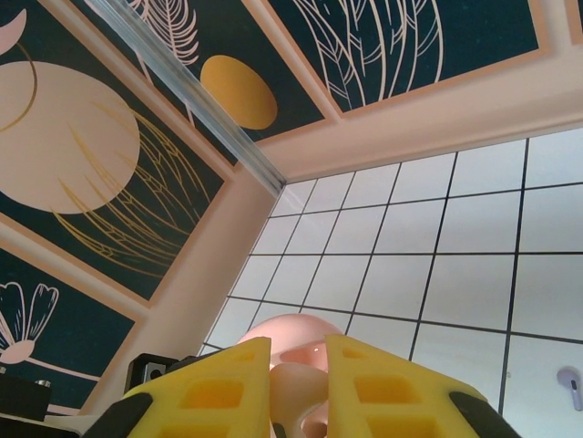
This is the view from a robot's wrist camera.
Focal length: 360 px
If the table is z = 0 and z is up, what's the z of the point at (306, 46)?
It's 24.9 centimetres up.
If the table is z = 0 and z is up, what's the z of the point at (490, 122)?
Its height is 1.7 centimetres.
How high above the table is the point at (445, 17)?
It's 19.9 centimetres up.
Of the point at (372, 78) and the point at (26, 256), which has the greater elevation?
It's the point at (26, 256).
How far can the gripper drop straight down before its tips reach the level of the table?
The tips are 34.1 centimetres up.
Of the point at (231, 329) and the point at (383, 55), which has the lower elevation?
The point at (231, 329) is lower.
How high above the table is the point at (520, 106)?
It's 3.3 centimetres up.
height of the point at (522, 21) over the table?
Its height is 15.3 centimetres.
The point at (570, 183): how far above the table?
Its height is 0.0 centimetres.
